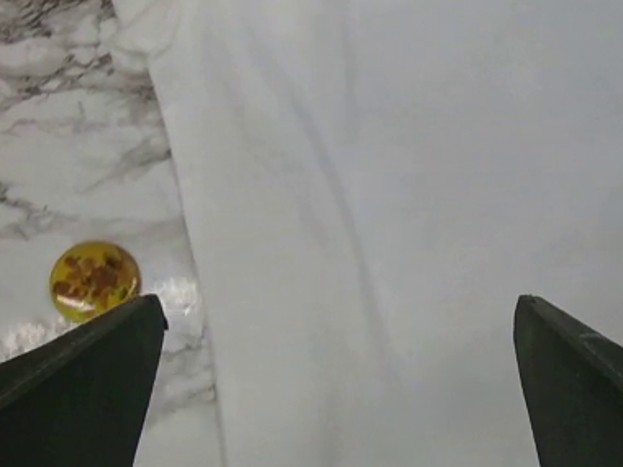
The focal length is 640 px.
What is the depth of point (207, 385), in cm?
33.1
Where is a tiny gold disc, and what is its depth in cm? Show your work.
Pixel: (92, 279)
Edge pixels: (52, 297), (133, 257)
Apparent span = sqrt((133 - 52)^2 + (297 - 257)^2) = 90 px
Real span ≈ 4.4 cm
Depth = focal length * real span / apparent span = 640 * 4.4 / 90 = 31.3 cm
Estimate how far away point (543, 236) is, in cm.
35.8
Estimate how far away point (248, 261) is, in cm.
34.0
